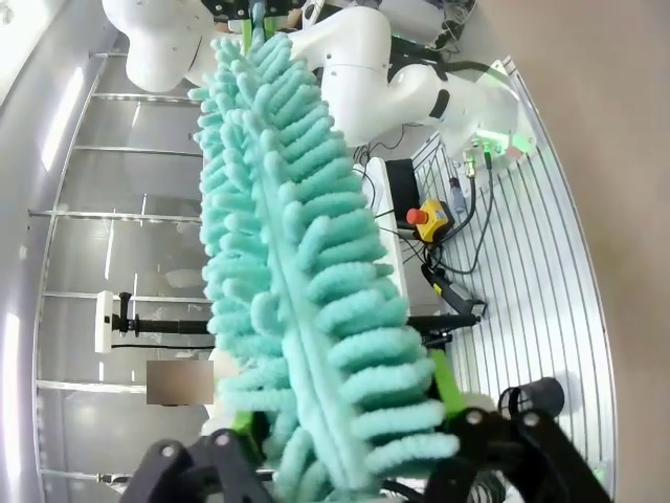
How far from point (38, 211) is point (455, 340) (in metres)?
2.86

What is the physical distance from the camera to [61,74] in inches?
83.42

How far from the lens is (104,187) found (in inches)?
96.45

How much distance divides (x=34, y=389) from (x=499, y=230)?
2.70 m

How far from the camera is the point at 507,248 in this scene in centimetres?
71.5

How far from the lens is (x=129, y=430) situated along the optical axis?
1993 millimetres

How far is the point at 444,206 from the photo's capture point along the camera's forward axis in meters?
0.89

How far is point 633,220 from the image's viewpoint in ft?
1.11

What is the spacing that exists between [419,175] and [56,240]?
2518mm

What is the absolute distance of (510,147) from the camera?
0.68 metres

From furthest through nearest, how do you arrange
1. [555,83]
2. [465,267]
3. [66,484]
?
[66,484] → [465,267] → [555,83]

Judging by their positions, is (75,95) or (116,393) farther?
(75,95)

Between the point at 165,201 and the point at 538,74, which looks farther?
the point at 165,201

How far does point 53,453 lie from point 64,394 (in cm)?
42.5

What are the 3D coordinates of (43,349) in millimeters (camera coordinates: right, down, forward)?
(-1947, 600, 1921)

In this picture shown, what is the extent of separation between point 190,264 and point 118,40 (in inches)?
98.21

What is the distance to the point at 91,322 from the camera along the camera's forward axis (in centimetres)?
212.8

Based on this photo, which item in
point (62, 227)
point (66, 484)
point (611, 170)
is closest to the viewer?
point (611, 170)

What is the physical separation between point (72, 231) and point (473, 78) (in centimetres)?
268.6

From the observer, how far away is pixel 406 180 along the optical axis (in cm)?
104.2

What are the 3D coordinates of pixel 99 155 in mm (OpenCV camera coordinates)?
(-1869, -822, 2504)

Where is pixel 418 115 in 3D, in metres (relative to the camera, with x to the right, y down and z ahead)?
(0.147, -0.256, 0.629)

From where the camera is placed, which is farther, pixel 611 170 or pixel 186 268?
pixel 186 268
